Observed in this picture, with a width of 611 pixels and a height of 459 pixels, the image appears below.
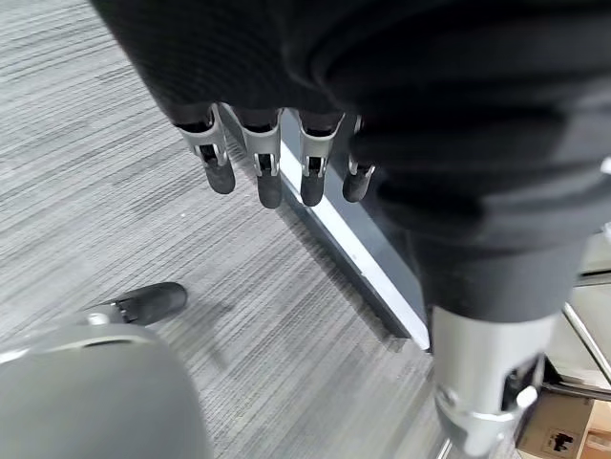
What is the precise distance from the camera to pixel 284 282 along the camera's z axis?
0.617 meters

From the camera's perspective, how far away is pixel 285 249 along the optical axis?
62.7 centimetres

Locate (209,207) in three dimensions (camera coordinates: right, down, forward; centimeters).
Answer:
(-20.1, -7.8, 58.5)

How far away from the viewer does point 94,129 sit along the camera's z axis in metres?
0.536

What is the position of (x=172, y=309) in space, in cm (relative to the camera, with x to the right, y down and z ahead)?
(-24.3, 10.9, 52.2)

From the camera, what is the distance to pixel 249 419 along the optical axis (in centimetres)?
56.4

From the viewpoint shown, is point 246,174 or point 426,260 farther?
point 246,174

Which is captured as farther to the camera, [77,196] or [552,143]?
[77,196]

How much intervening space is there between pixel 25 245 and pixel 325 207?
491mm

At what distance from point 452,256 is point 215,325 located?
0.561 meters

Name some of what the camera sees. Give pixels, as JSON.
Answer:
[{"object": "ribbed grey carpet", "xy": [115, 201]}]

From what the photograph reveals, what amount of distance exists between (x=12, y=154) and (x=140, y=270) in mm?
273

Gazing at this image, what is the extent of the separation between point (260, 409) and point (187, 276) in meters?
0.288

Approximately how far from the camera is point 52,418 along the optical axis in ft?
0.435

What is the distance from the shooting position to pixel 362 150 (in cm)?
6.4

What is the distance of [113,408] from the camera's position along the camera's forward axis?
14.8 centimetres

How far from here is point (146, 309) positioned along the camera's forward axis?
0.495 m

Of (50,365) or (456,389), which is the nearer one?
(456,389)
